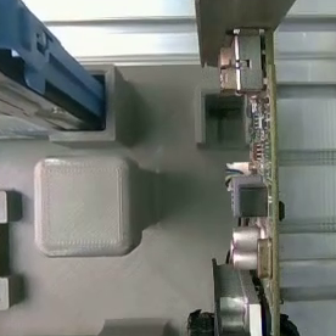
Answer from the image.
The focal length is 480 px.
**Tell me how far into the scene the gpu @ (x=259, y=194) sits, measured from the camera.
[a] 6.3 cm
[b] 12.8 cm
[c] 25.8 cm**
[b]

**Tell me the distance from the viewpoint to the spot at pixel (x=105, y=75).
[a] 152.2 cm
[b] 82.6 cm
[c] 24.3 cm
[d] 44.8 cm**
[c]

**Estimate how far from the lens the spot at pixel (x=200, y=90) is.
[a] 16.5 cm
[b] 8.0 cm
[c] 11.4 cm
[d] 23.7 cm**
[d]

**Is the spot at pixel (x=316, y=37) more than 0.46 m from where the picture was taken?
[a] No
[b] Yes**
[a]

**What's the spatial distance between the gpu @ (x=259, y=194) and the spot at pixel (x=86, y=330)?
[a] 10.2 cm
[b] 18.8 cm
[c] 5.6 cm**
[b]

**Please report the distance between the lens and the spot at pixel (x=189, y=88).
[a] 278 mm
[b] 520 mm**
[a]

